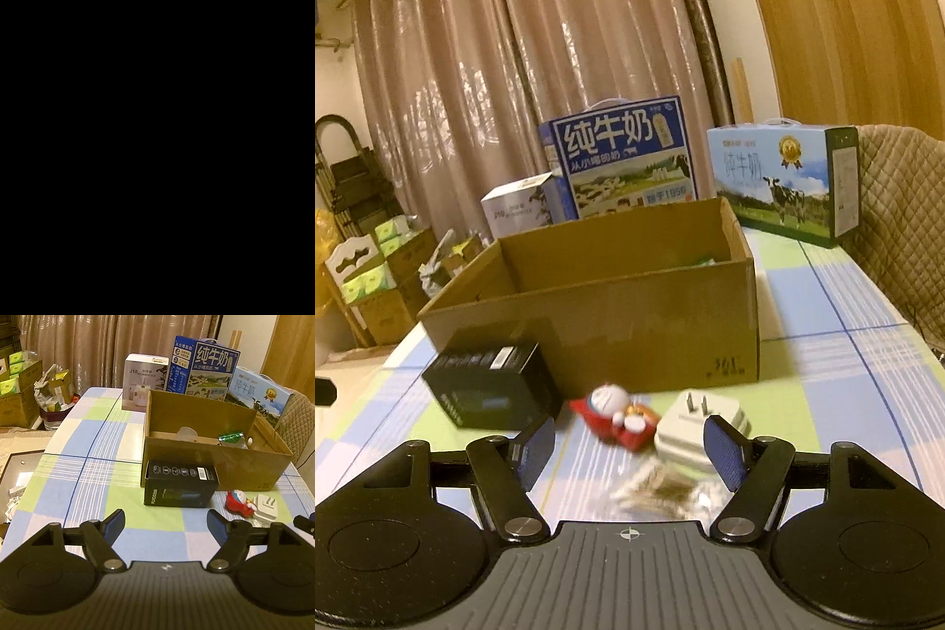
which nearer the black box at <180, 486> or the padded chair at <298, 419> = the black box
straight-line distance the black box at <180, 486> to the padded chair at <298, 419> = 91.4 cm
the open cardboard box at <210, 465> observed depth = 33.1 cm
